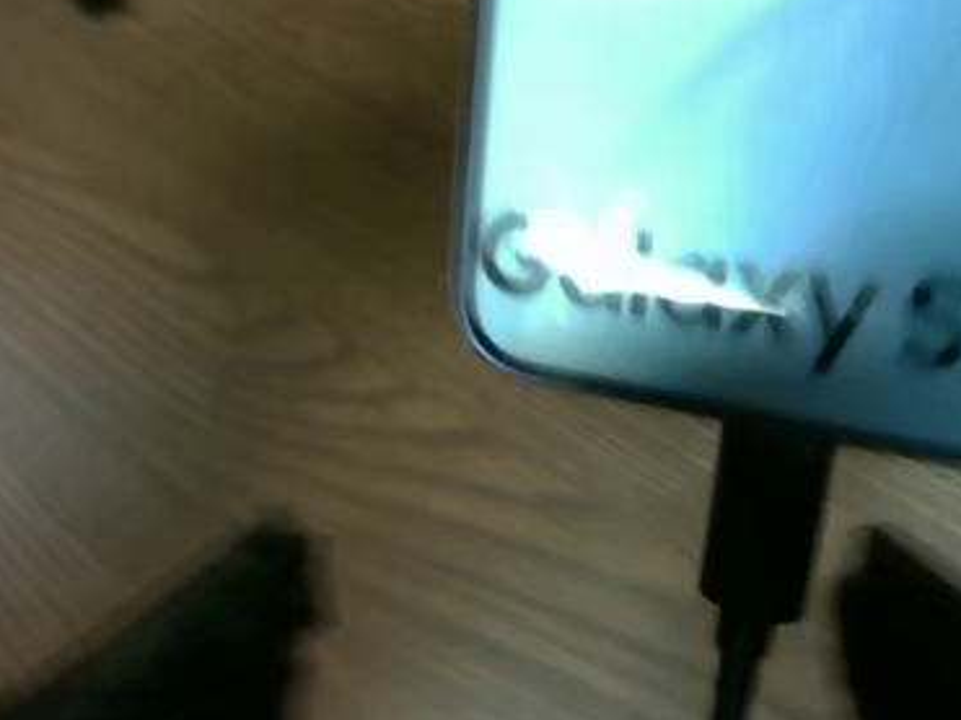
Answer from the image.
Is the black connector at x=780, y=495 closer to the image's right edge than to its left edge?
yes
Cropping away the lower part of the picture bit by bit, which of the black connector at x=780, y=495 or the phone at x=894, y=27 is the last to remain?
the phone
